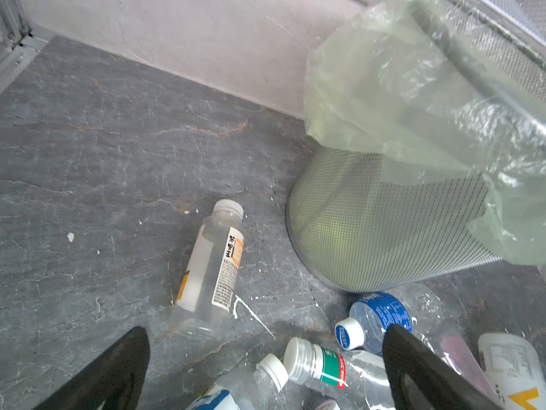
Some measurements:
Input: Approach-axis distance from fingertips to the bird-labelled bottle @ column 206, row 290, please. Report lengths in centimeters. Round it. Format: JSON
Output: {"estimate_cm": 12}
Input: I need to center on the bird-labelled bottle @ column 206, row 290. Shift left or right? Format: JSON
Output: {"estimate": "left"}
